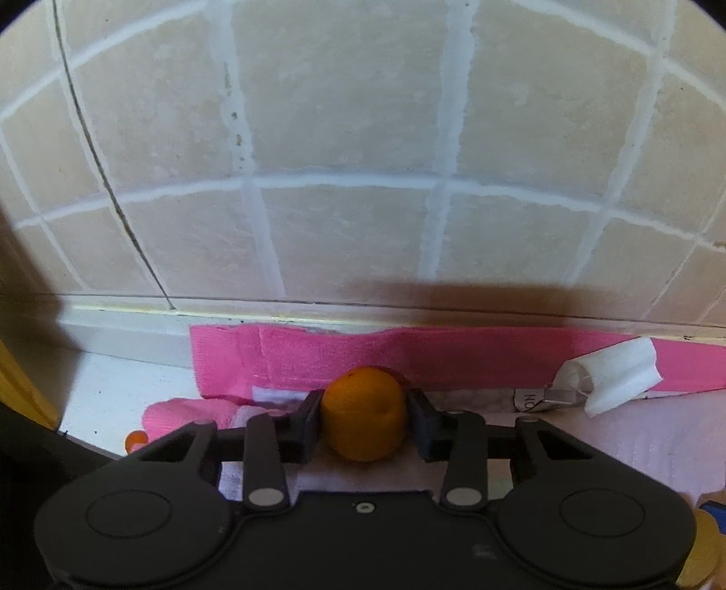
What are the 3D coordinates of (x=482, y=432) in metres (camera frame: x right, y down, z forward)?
(0.033, 0.032, 0.088)

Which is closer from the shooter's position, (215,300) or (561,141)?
(561,141)

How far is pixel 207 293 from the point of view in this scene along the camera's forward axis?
157 mm

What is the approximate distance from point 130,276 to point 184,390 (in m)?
0.081

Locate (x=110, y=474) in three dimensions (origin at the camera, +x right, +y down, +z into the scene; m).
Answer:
(-0.059, 0.036, 0.055)

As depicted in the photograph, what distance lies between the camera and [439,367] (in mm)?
143

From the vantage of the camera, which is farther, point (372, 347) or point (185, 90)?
point (372, 347)

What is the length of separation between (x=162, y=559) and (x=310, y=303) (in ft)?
0.422

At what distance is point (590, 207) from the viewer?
0.103 meters

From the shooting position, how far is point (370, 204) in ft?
0.373

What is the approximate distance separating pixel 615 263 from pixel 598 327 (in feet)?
0.146

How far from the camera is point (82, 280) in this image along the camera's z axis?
0.156 m

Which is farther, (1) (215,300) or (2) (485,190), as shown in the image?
(1) (215,300)

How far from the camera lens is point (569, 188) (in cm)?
9.9

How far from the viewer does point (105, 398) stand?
0.187 m

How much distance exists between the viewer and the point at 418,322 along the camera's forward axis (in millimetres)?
159

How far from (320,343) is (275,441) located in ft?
0.202
